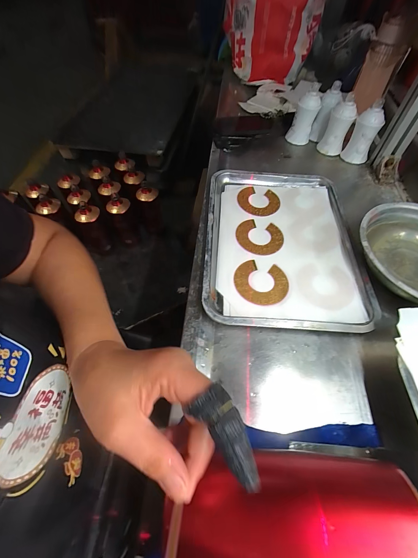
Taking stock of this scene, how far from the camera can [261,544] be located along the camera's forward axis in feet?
0.545

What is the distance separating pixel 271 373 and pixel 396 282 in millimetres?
216

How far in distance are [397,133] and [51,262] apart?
685mm

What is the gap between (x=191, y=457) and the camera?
6.37 inches

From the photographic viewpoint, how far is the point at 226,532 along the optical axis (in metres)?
0.172

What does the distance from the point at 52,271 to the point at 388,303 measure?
468 mm

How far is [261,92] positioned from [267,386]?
87.0cm

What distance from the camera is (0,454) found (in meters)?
0.174

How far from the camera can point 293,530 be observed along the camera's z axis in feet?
0.549

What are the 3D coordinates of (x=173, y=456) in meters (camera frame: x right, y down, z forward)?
(-0.023, 0.113, 0.158)

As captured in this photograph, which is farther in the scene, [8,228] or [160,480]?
[8,228]

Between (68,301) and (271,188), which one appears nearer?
(68,301)

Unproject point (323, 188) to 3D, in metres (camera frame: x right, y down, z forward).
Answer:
(0.239, -0.187, 0.515)

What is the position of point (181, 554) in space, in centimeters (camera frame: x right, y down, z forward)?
(-1.9, 19.5, 17.5)

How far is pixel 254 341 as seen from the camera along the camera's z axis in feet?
1.129

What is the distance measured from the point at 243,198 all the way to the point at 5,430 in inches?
18.55

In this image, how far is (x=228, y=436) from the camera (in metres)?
0.142

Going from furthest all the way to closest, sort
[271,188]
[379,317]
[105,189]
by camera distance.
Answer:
[105,189], [271,188], [379,317]

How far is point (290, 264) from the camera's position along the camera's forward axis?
415 mm

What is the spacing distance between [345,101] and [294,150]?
138 millimetres

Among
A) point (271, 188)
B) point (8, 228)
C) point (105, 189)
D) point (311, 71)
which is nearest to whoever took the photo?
point (8, 228)

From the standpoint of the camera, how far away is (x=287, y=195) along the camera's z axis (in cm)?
51.4

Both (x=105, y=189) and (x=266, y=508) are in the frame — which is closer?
(x=266, y=508)
